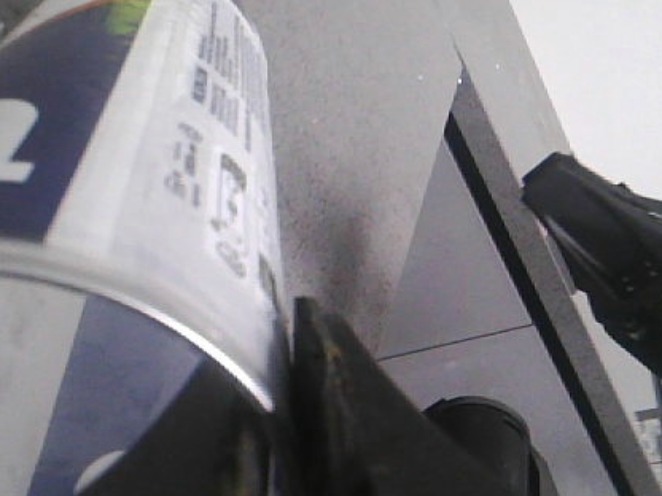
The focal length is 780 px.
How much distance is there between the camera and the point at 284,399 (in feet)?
0.33

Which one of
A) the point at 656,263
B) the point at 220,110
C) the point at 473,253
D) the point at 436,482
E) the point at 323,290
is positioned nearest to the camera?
the point at 436,482

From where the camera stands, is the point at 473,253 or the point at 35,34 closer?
the point at 35,34

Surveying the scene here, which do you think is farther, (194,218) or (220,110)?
(220,110)

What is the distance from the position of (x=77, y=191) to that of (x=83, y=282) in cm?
1.5

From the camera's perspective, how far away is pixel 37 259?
82 millimetres

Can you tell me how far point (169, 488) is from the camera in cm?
7.2

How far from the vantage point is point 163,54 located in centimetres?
13.6

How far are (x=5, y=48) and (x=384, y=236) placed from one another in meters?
0.42

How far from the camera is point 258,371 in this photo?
96mm

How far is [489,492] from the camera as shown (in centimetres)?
7.3

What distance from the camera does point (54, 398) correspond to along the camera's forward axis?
145 millimetres

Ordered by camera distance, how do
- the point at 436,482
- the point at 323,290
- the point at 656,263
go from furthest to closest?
the point at 323,290
the point at 656,263
the point at 436,482

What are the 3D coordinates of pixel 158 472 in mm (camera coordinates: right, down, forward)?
(-16, 21, 74)

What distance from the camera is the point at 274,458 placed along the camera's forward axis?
9.8cm

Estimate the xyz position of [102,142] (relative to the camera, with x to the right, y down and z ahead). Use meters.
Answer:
(-0.031, -0.014, 0.104)

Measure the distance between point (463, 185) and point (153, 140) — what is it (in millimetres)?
895

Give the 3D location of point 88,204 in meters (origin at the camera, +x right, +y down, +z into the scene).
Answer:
(-0.029, -0.005, 0.092)

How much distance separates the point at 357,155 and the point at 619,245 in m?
0.23

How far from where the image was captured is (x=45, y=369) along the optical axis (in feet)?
0.48

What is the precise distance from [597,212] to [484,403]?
0.20 metres

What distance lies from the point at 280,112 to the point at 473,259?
24.88 inches

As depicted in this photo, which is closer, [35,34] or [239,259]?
[239,259]
